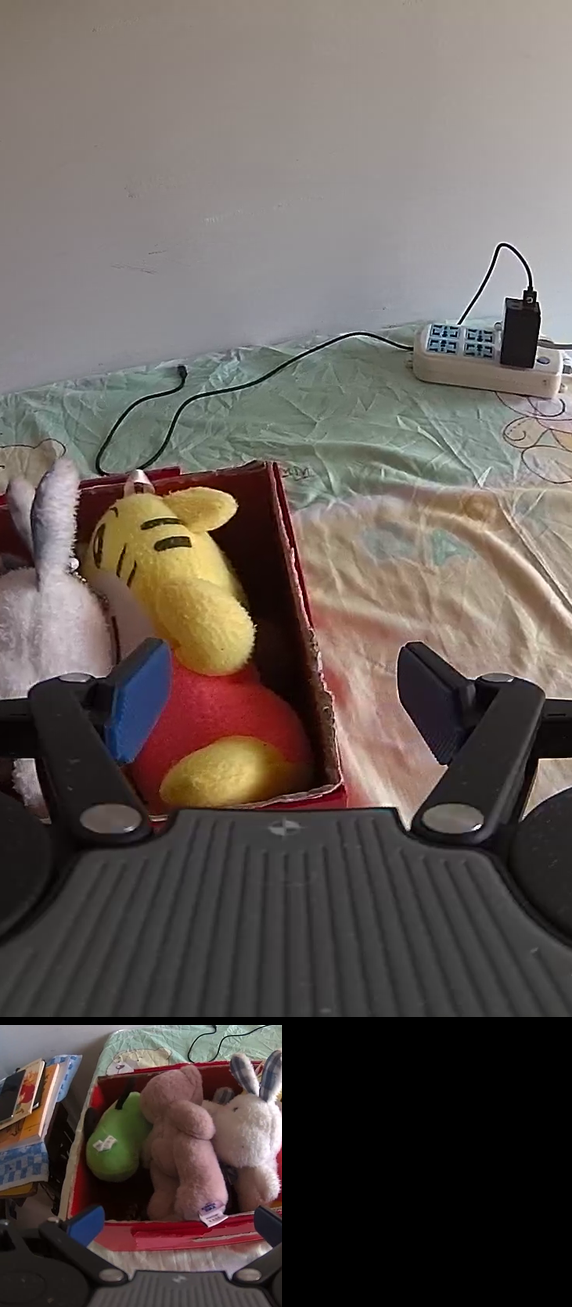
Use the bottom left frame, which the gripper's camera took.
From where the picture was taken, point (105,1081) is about 29 centimeters away.
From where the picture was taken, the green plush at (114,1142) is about 22 centimeters away.
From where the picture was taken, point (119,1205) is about 28 centimeters away.
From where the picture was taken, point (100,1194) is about 26 centimeters away.
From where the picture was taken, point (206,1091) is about 30 centimeters away.
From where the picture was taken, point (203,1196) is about 17 centimeters away.
